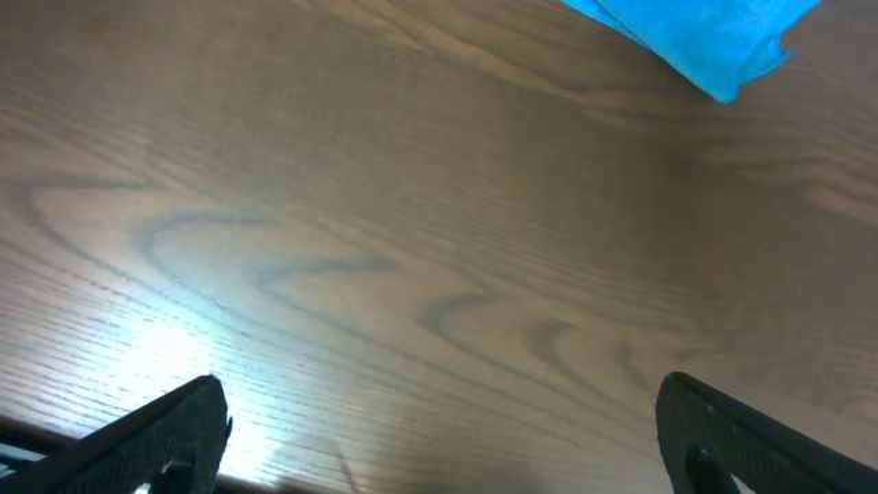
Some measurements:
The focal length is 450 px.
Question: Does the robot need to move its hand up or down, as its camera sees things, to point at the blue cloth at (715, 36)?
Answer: Up

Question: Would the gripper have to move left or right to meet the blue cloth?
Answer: Right

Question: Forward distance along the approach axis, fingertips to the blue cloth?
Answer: 33.3 cm

